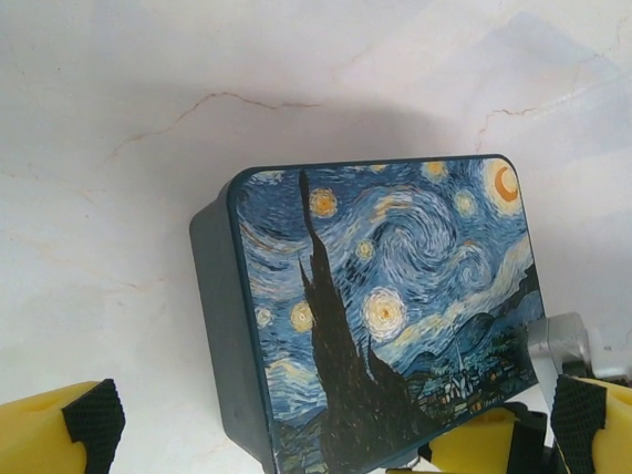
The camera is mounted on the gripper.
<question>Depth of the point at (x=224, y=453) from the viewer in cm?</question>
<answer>22.0 cm.</answer>
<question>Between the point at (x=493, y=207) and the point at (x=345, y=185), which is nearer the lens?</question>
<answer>The point at (x=345, y=185).</answer>
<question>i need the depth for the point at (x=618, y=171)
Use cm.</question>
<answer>45.3 cm.</answer>
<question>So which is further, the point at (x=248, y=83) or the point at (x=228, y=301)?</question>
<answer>The point at (x=248, y=83).</answer>
